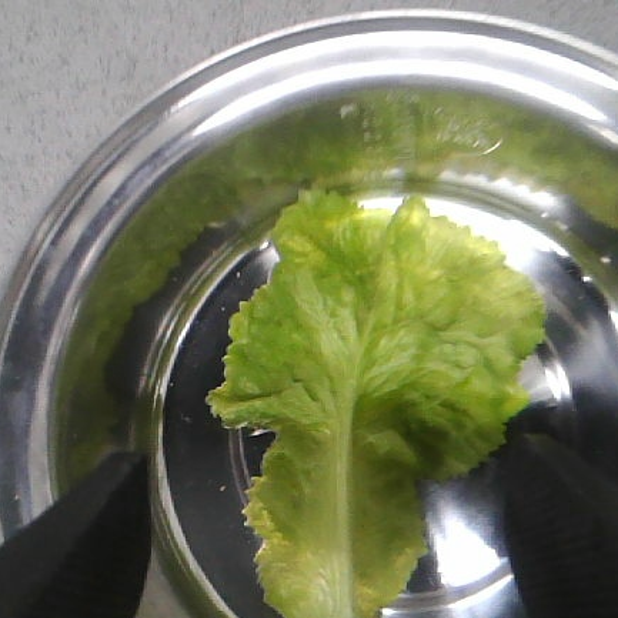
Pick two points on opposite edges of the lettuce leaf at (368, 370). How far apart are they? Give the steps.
Real span ≈ 14.4 cm
Edge pixels: (258, 565), (451, 224)
Apparent span = √((451 - 258)² + (565 - 224)²) = 392 px
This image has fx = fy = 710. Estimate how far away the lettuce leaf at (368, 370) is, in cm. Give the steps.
Distance from the camera = focal length × real span / apparent span = 710 × 14.4 / 392 = 26.1 cm
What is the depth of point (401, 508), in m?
0.249
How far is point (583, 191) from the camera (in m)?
0.238
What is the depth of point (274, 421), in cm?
26.0
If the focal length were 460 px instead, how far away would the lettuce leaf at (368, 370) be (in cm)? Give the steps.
Distance from the camera = focal length × real span / apparent span = 460 × 14.4 / 392 = 16.9 cm
